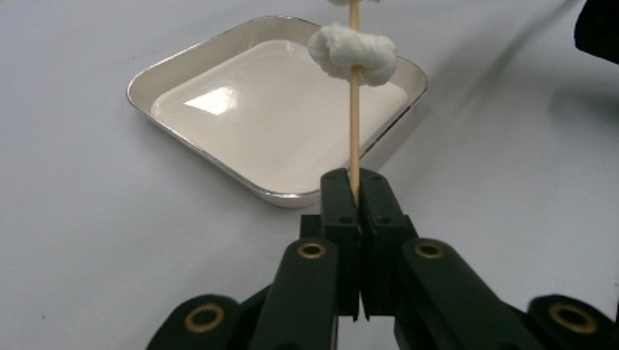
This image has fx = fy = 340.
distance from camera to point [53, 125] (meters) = 0.207
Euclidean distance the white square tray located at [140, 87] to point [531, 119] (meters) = 0.256
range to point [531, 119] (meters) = 0.225
